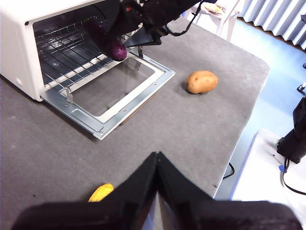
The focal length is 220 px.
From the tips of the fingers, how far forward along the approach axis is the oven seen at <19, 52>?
0.27 m in the pointing direction.
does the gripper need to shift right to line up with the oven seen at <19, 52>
no
